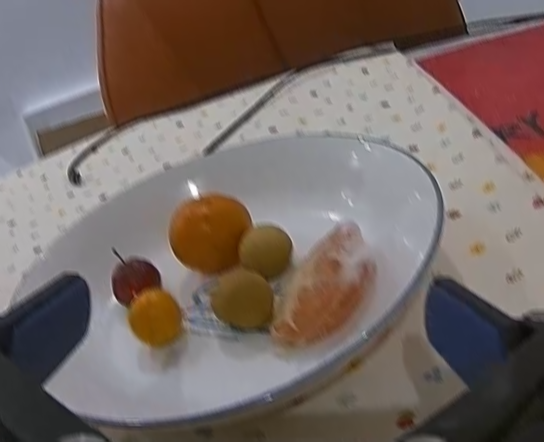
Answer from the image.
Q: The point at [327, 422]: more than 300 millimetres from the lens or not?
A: nope
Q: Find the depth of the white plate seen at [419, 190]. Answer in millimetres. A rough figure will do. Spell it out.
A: two hundred fifty-three millimetres
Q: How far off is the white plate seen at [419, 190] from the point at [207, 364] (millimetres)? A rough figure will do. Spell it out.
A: one hundred nineteen millimetres
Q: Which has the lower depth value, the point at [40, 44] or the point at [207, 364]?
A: the point at [207, 364]
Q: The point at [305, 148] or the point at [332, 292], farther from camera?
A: the point at [305, 148]
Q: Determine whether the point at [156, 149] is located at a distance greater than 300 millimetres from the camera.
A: yep
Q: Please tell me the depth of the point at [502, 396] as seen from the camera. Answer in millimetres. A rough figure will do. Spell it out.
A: seventy-one millimetres
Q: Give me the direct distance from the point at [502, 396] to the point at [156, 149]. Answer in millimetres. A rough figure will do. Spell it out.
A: four hundred fifty-five millimetres
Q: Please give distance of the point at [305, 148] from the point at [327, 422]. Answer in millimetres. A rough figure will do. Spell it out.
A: one hundred sixty-six millimetres
